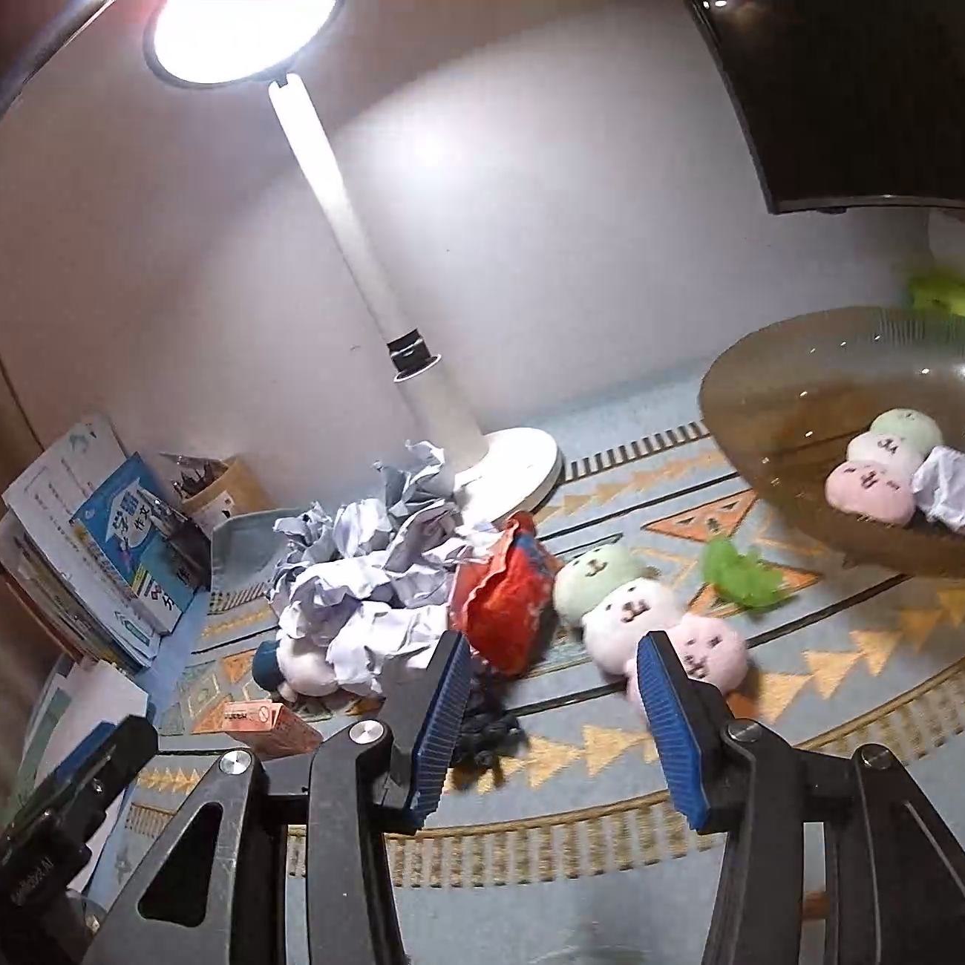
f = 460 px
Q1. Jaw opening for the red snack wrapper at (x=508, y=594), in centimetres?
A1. about 5.1 cm

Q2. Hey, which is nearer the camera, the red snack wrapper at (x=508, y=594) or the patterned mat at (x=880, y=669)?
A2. the patterned mat

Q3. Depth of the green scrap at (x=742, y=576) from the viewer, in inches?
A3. about 8.3 in

